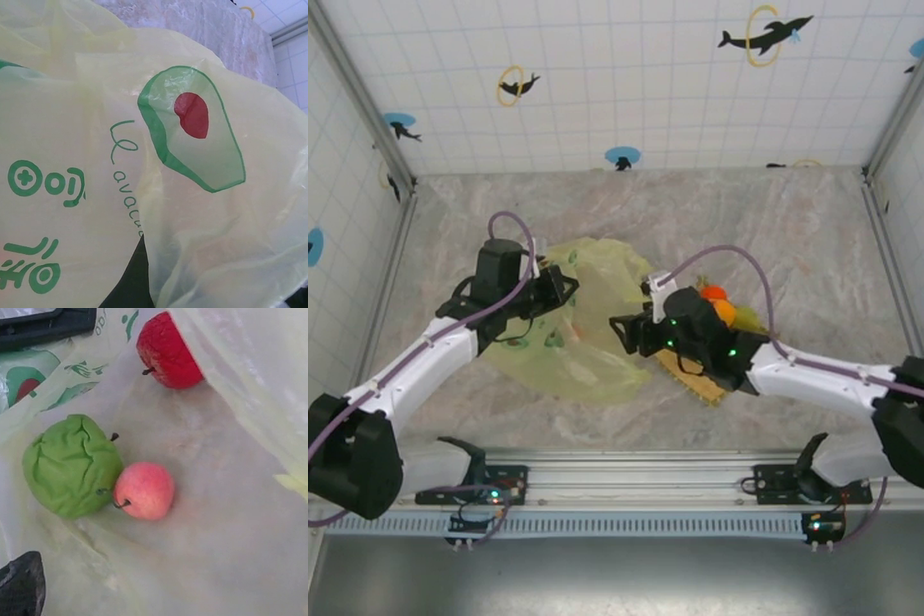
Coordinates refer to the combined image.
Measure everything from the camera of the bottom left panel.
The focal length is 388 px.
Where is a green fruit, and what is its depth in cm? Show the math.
Pixel: (71, 465)
Opposite edges: (50, 426), (102, 507)
Span in pixels = sqrt((102 - 50)^2 + (507 - 426)^2) = 96 px
Actual span: about 6.8 cm
Distance = focal length * actual span / span in pixels = 388 * 6.8 / 96 = 27.5 cm
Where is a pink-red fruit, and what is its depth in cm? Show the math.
Pixel: (144, 489)
Opposite edges: (115, 481), (172, 499)
Span in pixels = sqrt((172 - 115)^2 + (499 - 481)^2) = 60 px
Actual span: about 4.1 cm
Distance = focal length * actual span / span in pixels = 388 * 4.1 / 60 = 26.5 cm
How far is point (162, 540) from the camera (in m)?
0.271
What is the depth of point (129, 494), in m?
0.261
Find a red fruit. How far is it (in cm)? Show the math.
Pixel: (168, 351)
Opposite edges: (145, 323), (182, 389)
Span in pixels = sqrt((182 - 145)^2 + (389 - 323)^2) = 76 px
Actual span: about 6.6 cm
Distance = focal length * actual span / span in pixels = 388 * 6.6 / 76 = 33.7 cm
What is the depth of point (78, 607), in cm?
26.5
